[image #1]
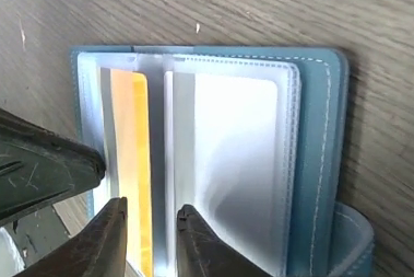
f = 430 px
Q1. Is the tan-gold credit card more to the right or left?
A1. Left

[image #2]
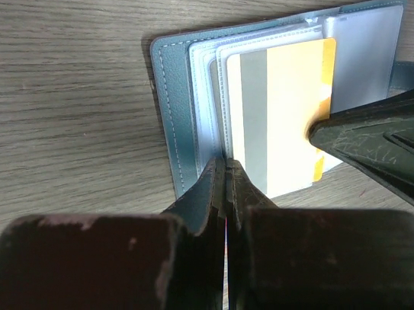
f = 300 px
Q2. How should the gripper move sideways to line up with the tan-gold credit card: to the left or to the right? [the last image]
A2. Right

